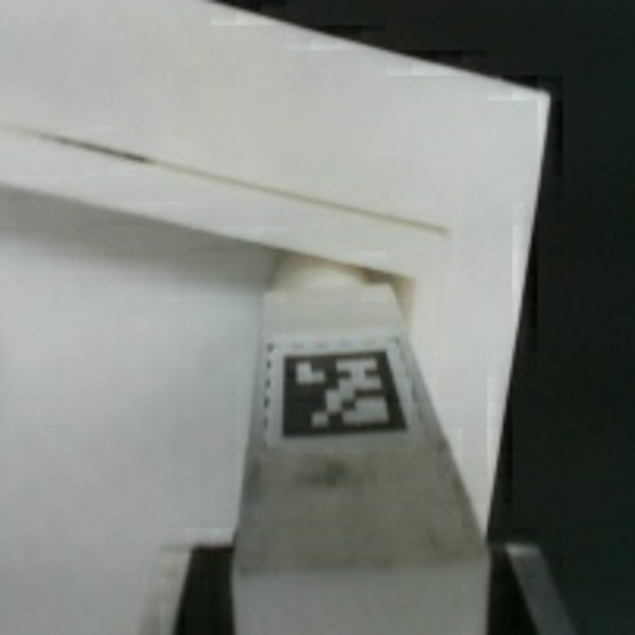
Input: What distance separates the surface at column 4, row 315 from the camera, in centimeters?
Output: It's roughly 14 centimeters from the lens.
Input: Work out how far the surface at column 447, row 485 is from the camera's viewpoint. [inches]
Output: The depth is 3 inches.
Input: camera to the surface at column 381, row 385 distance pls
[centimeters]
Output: The surface at column 381, row 385 sits about 8 centimeters away.
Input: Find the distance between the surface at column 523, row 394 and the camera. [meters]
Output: Its depth is about 0.16 meters.
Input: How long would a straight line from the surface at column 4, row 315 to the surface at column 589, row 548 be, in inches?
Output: Looks like 8 inches.
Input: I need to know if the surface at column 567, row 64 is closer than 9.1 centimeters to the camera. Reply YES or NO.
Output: NO
